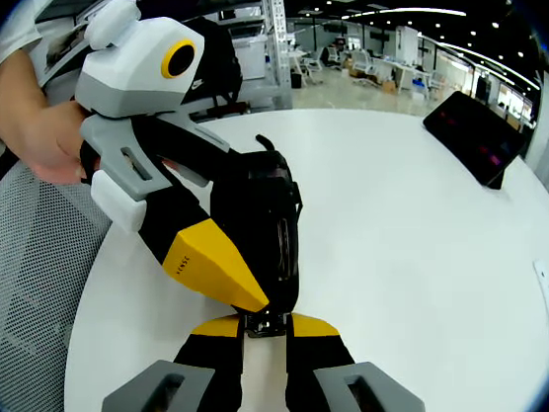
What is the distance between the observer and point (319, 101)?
2.661 meters

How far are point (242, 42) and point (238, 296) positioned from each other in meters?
1.069

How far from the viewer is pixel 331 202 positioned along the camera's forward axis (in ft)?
0.699

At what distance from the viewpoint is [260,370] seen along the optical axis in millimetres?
105

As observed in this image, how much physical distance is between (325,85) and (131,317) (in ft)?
13.530

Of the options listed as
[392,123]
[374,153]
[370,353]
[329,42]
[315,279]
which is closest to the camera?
[370,353]

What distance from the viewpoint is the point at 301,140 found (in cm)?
31.5

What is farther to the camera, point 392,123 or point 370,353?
point 392,123

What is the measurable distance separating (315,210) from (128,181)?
169 mm

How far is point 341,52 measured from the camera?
396.6 cm

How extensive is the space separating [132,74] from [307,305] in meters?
0.178

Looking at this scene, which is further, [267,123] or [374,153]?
[267,123]

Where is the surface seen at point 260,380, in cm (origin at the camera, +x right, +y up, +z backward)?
(-0.8, -11.3, -10.0)

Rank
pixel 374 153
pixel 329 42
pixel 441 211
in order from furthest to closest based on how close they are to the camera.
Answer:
pixel 329 42, pixel 374 153, pixel 441 211

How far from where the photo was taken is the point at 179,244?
0.246 feet

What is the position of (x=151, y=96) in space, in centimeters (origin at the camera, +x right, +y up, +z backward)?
(-6.9, 6.3, -9.2)

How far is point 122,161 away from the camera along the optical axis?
76 mm

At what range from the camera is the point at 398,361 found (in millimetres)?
96

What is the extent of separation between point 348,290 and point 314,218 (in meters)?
0.078

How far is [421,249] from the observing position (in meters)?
0.160

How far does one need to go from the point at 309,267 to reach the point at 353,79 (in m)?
4.818

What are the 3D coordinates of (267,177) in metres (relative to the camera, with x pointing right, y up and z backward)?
(-0.004, 0.016, -0.113)
